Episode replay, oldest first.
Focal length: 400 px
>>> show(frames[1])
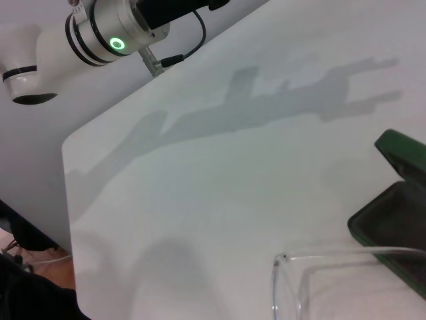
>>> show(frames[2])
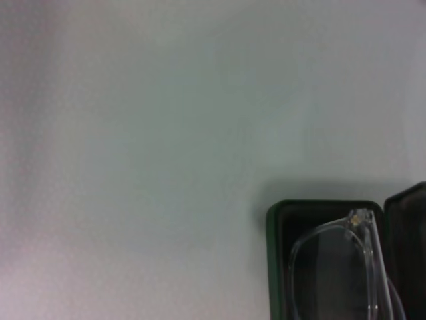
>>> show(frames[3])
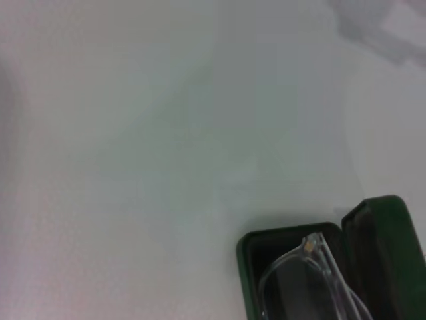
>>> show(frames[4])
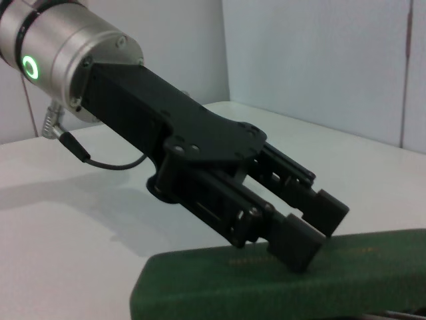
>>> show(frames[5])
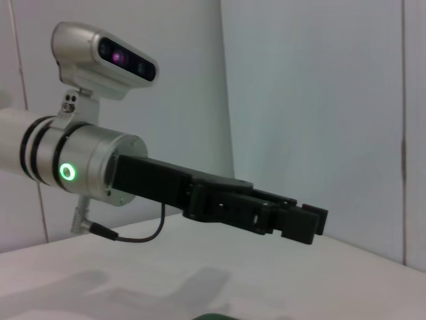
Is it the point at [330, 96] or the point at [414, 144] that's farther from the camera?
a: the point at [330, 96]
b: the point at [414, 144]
a

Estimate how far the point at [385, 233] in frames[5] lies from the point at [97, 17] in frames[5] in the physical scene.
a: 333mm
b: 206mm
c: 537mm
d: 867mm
c

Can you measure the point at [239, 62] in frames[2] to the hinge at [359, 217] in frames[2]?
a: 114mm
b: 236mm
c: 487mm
a

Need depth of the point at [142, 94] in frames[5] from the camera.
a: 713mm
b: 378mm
a

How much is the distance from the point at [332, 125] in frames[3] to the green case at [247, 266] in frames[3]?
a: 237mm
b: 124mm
b

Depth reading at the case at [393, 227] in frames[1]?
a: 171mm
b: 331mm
b

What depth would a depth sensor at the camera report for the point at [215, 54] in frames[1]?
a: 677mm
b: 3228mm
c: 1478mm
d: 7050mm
a

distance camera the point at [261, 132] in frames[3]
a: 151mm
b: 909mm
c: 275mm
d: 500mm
c

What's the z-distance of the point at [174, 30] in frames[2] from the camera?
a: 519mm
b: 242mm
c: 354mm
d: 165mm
b

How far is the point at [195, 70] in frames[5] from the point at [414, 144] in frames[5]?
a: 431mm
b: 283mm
a

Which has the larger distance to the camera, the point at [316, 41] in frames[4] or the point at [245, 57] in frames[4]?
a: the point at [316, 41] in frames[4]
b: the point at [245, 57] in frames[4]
b

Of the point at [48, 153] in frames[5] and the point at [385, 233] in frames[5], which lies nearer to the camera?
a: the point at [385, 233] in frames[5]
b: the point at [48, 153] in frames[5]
b

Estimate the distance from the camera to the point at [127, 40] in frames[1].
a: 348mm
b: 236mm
a

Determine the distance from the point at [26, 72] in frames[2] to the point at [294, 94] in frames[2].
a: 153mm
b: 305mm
a

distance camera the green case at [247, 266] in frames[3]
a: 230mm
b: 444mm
a

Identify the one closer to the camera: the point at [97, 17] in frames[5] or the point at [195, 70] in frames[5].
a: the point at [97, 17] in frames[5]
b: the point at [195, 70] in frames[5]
a

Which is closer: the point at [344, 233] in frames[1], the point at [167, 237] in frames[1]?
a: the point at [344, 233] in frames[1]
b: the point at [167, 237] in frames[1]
a

